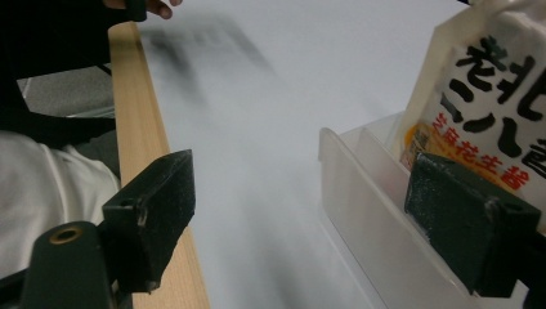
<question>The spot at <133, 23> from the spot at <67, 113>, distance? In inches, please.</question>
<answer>roughly 43.1 in</answer>
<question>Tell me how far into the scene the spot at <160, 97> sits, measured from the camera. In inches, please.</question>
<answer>Close to 12.5 in.</answer>
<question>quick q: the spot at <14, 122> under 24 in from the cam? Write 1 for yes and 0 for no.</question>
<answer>1</answer>
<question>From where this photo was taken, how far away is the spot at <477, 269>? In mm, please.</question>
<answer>67 mm or so.</answer>
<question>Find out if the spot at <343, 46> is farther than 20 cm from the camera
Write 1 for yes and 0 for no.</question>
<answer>1</answer>
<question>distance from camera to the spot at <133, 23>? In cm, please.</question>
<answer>49.9 cm, roughly.</answer>
